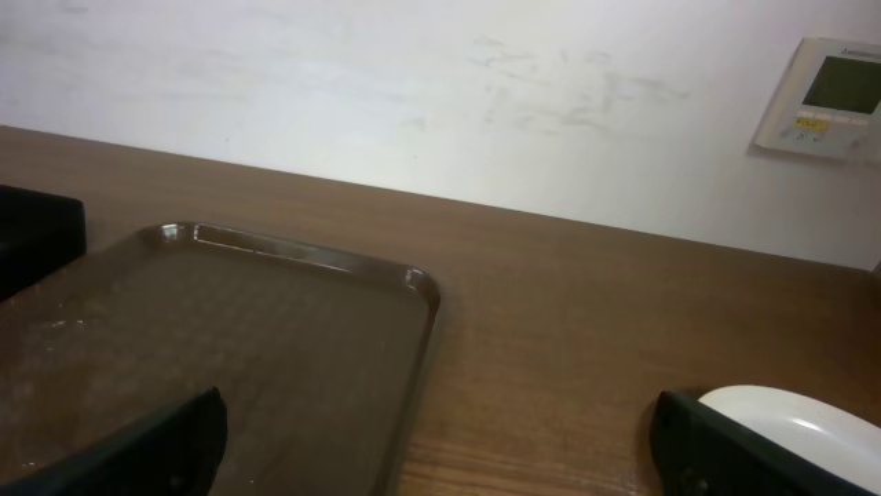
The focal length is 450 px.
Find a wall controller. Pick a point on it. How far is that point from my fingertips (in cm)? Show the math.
Where the fingertips would meet: pixel (435, 410), depth ≈ 9.5 cm
Wall controller: pixel (821, 123), depth ≈ 53.8 cm
Forward = object depth - fingertip depth = 53.8 - 9.5 = 44.3 cm
Right of the fingertips ≈ 46.8 cm
Down from the fingertips ≈ -18.4 cm
Total distance = sqrt(forward^2 + right^2 + down^2) = sqrt(44.3^2 + 46.8^2 + (-18.4)^2) = 67.0 cm
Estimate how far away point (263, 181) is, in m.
0.599
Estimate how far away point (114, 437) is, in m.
0.070
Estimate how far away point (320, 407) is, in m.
0.295
